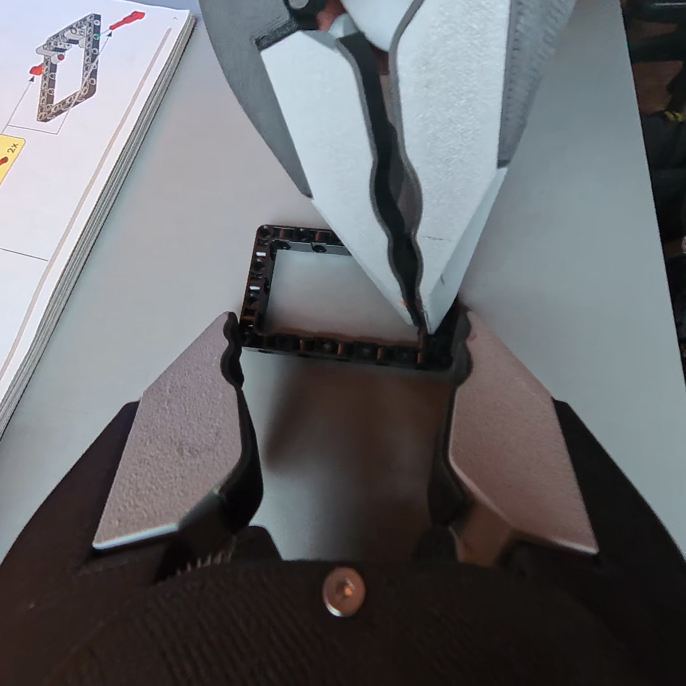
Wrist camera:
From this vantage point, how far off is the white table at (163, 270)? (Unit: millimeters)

164 mm

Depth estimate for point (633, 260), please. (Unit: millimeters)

151 mm

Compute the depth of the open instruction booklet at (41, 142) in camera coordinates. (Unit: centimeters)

17.8 cm

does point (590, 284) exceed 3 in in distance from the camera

Yes

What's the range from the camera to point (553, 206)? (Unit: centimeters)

15.9 cm

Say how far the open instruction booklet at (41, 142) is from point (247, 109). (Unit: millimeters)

144 mm

